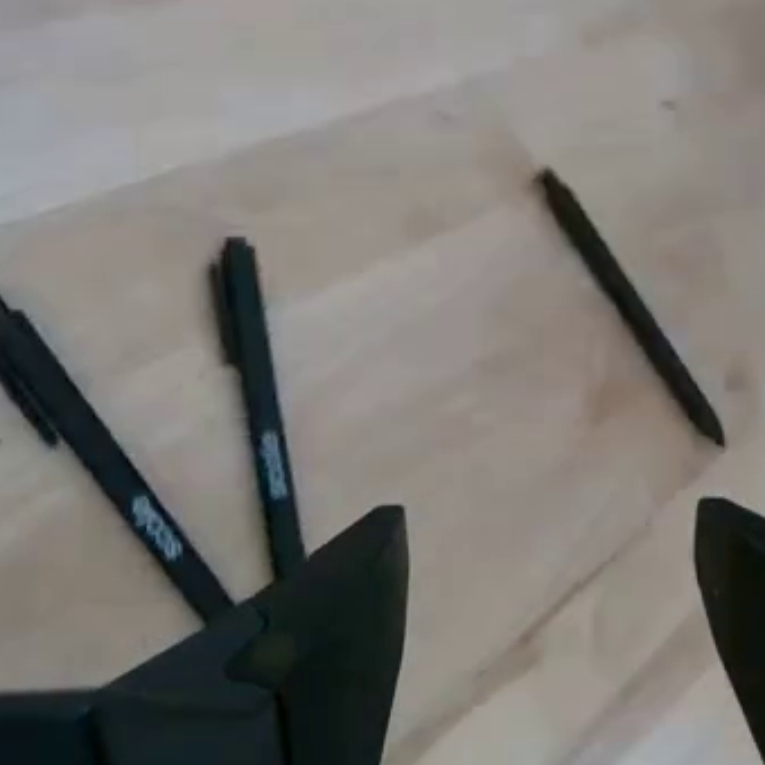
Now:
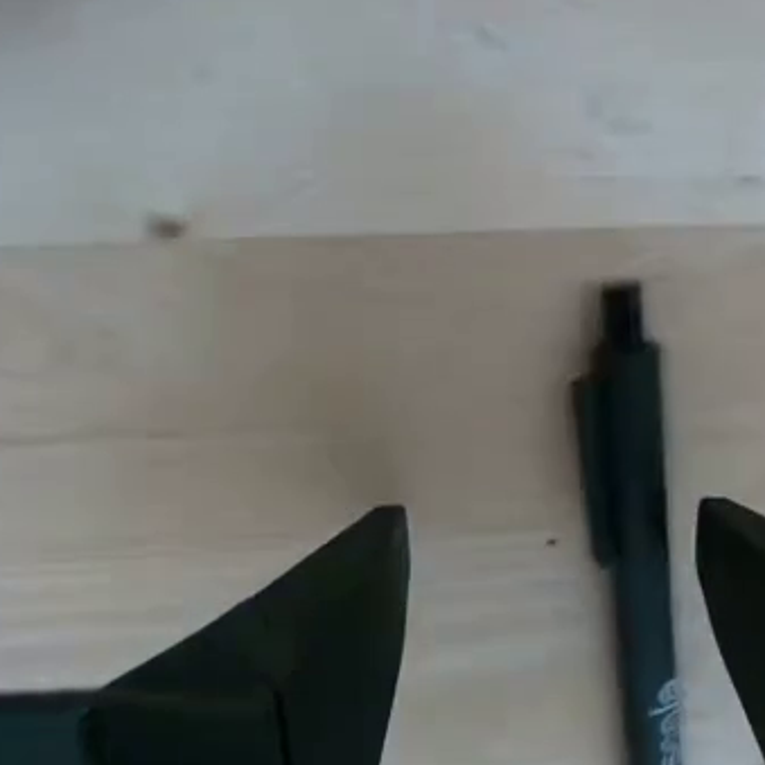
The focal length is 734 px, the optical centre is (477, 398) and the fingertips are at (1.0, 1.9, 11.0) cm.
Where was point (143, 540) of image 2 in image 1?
out of view
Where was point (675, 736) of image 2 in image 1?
[165, 533]
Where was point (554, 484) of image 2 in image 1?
out of view
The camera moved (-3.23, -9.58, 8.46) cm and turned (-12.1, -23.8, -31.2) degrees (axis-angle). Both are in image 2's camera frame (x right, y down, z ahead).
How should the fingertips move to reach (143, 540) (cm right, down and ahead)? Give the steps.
In image 1: out of view, so can't triangulate
Depth by eye ≈ 10.4 cm
Right of the camera = (x − centre x) × depth / focal length = (143 − 477) × 10.4 / 734 = -4.7 cm
Down from the camera = (y − centre y) × depth / focal length = (540 − 398) × 10.4 / 734 = 2.0 cm
From the fingertips = (right, down, depth) − fingertips = (-4.7, 2.0, 10.4) − (1.0, 1.9, 11.0) = (-5.7, 0.1, -0.6) cm
Would the fingertips close on that exact spot? no
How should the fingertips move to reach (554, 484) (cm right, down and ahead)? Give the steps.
In image 1: out of view, so can't triangulate
Depth by eye ≈ 11.0 cm
Right of the camera = (x − centre x) × depth / focal length = (554 − 477) × 11.0 / 734 = 1.2 cm
Down from the camera = (y − centre y) × depth / focal length = (484 − 398) × 11.0 / 734 = 1.3 cm
From the fingertips = (right, down, depth) − fingertips = (1.2, 1.3, 11.0) − (1.0, 1.9, 11.0) = (0.2, -0.6, 0.0) cm
Would the fingertips close on that exact spot? yes
